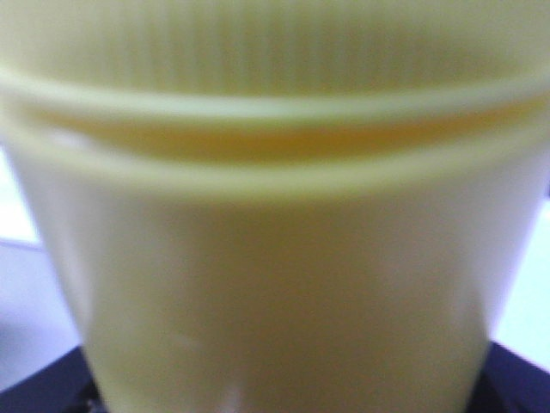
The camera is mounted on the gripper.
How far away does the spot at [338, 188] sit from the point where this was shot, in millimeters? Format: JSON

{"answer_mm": 311}

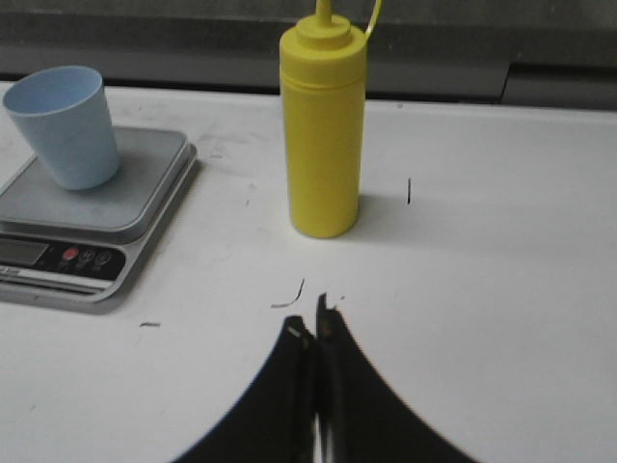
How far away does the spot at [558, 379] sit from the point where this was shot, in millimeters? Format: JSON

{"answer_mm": 318}

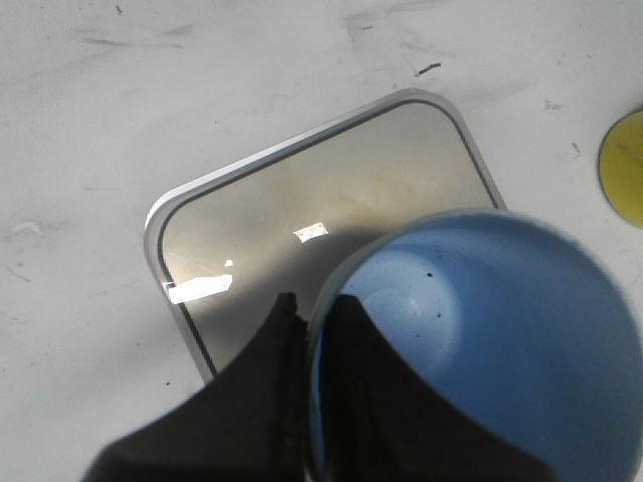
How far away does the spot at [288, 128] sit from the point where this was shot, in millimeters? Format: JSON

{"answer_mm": 236}

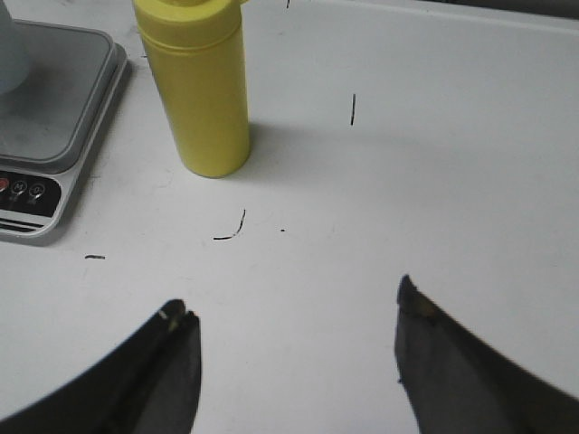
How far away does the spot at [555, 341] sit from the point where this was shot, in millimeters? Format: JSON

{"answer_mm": 331}

